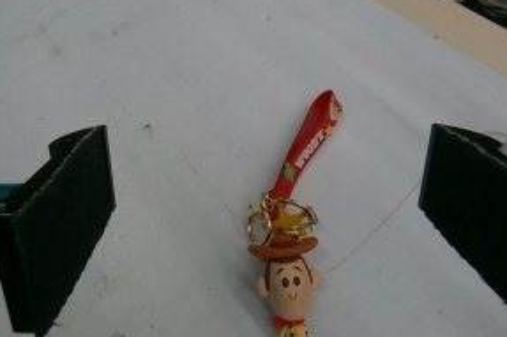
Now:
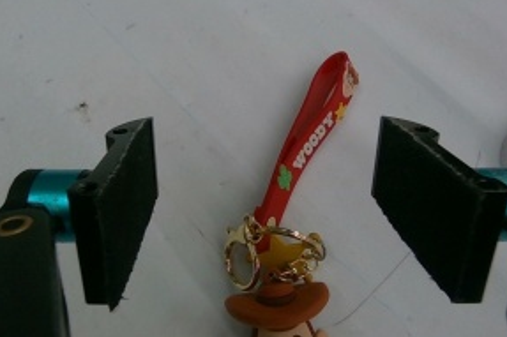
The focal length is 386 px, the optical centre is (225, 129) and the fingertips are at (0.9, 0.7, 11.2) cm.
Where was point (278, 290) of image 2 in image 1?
[284, 238]
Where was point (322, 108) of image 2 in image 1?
[315, 127]
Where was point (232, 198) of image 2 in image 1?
[252, 188]
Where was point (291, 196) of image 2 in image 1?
[295, 185]
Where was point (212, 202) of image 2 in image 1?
[238, 190]
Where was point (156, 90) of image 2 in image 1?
[199, 116]
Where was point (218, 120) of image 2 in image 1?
[242, 136]
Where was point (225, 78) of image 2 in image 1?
[247, 108]
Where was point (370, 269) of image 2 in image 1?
[351, 236]
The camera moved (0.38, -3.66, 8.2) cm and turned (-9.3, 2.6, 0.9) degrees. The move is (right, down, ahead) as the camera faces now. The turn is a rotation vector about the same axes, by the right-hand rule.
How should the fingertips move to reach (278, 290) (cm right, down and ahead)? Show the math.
Same point in image 1: (284, 238)
Lens distortion: small
Without the rotation = (284, 238) rotated by (9.3, -2.6, -0.9) degrees = (266, 172)
Parallax in y = 172 - 290 = -118 px
Pixels from centre = 172 - 129 = 43 px
Depth = (focal length * move down - pixels from centre * move ahead) / parallax = (386 * (-3.66) - 43 * 8.2) / (-118) = (-1412.76 - 352.6) / (-118) = -1765.36 / (-118) = 15.0 cm
Right of the camera = (x - centre x) * depth / focal length = (278 - 225) * 15.0 / 386 = 2.1 cm
Down from the camera = (y - centre y) * depth / focal length = (290 - 129) * 15.0 / 386 = 6.3 cm
Offset = (right, down, depth) - fingertips = (2.1, 6.3, 15.0) - (0.9, 0.7, 11.2) = (1.2, 5.6, 3.8) cm
Would the fingertips close on that exact spot? no
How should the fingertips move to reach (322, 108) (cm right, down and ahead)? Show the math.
Same point in image 1: (315, 127)
Lens distortion: small
Without the rotation = (315, 127) rotated by (9.3, -2.6, -0.9) degrees = (297, 63)
Parallax in y = 63 - 108 = -45 px
Pixels from centre = 63 - 129 = -66 px
Depth = (focal length * move down - pixels from centre * move ahead) / parallax = (386 * (-3.66) - (-66) * 8.2) / (-45) = (-1412.76 - (-541.2)) / (-45) = -871.56 / (-45) = 19.4 cm
Right of the camera = (x - centre x) * depth / focal length = (322 - 225) * 19.4 / 386 = 4.9 cm
Down from the camera = (y - centre y) * depth / focal length = (108 - 129) * 19.4 / 386 = -1.1 cm
Offset = (right, down, depth) - fingertips = (4.9, -1.1, 19.4) - (0.9, 0.7, 11.2) = (4.0, -1.8, 8.2) cm
Would the fingertips close on that exact spot? no
